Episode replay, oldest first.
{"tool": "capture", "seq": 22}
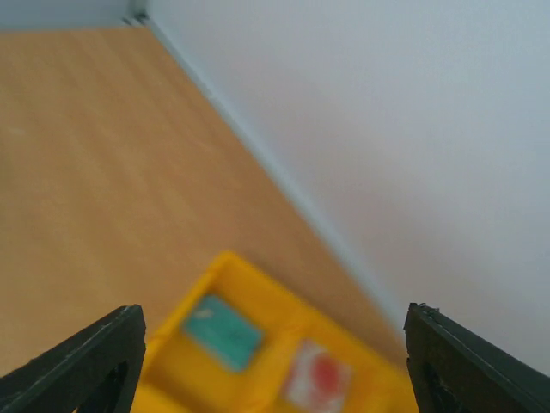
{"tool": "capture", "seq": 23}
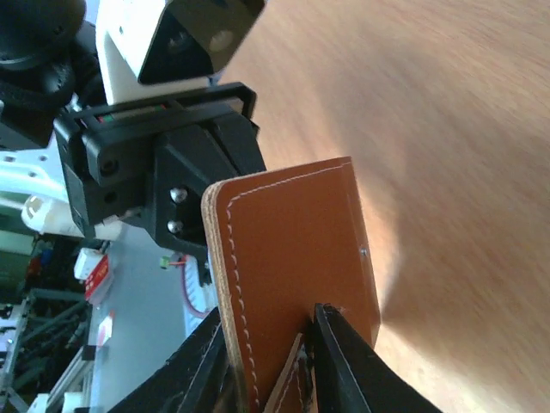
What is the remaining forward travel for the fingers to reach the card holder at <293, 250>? 1.2 cm
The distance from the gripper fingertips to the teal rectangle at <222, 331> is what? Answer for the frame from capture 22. 33.6 cm
